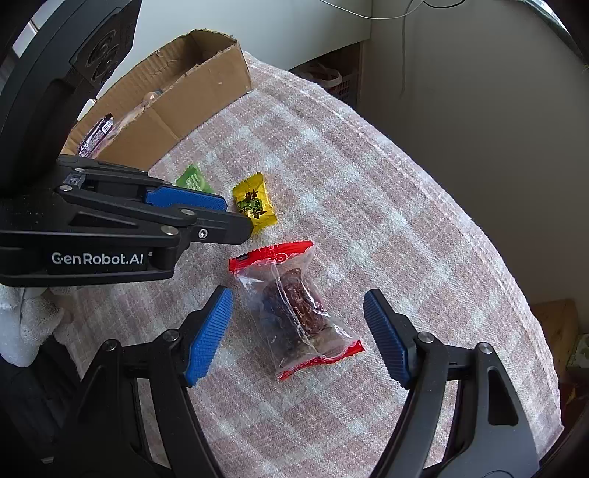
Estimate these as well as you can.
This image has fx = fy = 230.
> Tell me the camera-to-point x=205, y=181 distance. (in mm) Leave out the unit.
176
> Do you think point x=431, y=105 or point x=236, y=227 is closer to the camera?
point x=236, y=227
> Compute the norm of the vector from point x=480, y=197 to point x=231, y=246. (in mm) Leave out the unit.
654
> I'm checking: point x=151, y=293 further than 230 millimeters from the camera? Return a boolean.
false
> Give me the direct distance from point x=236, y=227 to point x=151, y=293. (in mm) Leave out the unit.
104
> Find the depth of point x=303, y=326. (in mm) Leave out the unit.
113
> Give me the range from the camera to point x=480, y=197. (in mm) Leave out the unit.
475
